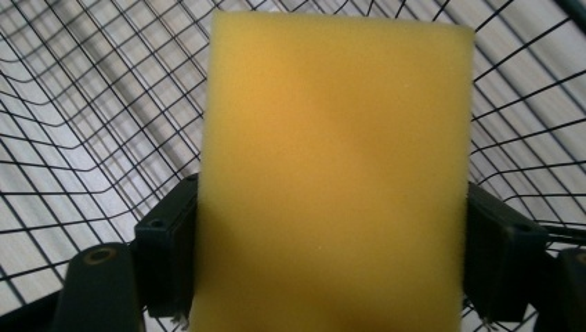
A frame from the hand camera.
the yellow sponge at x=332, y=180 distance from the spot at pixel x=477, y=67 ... 12 cm
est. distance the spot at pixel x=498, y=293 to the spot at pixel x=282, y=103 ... 7 cm
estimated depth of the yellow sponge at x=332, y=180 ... 7 cm
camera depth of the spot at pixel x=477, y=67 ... 14 cm
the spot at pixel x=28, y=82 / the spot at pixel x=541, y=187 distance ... 25 cm
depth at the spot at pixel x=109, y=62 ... 15 cm
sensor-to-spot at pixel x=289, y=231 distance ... 7 cm
